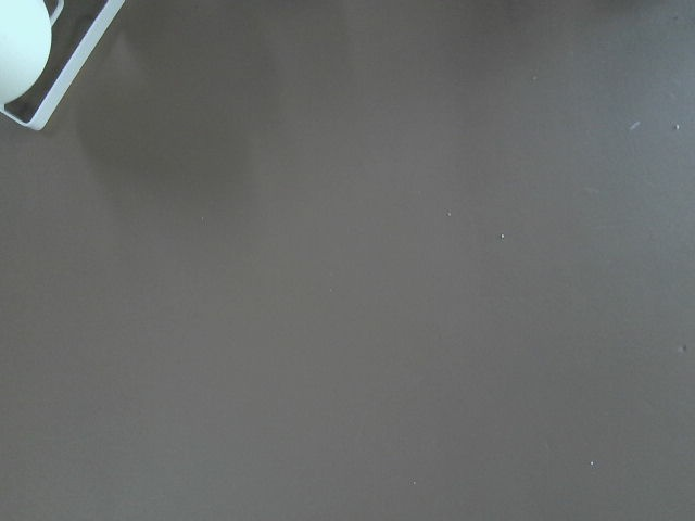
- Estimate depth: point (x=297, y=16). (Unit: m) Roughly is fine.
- Roughly 0.36 meters from the viewpoint.
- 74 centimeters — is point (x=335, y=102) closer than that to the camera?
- Yes.
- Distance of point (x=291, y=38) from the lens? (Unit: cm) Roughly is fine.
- Roughly 36 centimeters from the viewpoint.
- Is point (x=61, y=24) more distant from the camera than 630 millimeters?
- No.
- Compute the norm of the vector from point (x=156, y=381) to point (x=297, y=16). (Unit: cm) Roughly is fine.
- Roughly 28 centimeters in a straight line.
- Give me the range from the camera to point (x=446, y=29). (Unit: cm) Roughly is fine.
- It's about 36 centimeters away.
